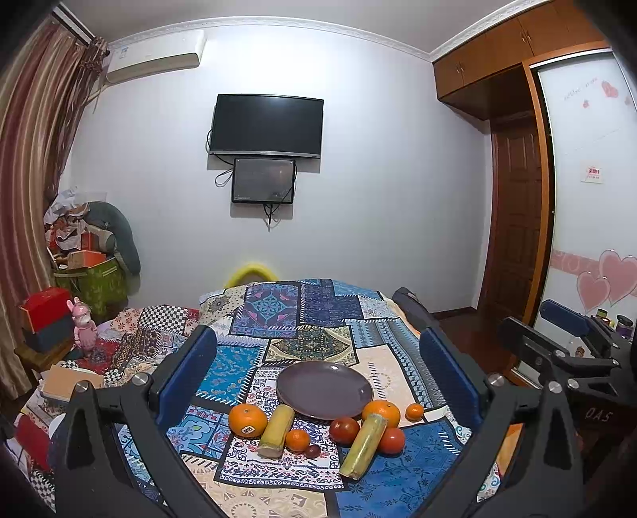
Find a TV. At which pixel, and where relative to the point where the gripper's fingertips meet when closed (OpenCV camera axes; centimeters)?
(266, 126), offset (-34.3, -87.5, 126.0)

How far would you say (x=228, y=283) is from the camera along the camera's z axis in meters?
1.595

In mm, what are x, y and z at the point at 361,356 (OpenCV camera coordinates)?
(109, 260, 597)

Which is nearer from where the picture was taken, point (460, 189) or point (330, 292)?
point (330, 292)

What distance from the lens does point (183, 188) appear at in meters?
1.414

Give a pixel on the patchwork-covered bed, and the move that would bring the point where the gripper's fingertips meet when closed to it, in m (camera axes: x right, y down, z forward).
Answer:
(294, 315), offset (-0.078, 0.151, 0.633)

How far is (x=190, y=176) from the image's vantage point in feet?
4.624

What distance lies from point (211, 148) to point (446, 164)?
6.060 ft

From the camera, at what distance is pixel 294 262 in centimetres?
168.4

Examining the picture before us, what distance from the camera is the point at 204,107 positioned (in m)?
1.326

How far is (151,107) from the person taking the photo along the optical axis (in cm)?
121.8

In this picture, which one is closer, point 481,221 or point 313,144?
point 313,144

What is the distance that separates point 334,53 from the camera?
1419 mm

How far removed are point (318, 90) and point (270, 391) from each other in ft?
5.897

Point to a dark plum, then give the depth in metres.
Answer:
(312, 451), 0.271 metres

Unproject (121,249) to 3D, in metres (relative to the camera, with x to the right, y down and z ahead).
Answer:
(-1.327, -0.051, 1.241)

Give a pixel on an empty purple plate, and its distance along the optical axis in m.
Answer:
(324, 389), 0.448 m

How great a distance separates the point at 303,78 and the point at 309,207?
3.192 feet

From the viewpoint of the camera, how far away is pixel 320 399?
1.376 ft

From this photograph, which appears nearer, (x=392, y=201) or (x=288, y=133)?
(x=288, y=133)

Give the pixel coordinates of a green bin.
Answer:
(89, 279)

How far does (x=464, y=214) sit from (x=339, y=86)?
153.6 centimetres
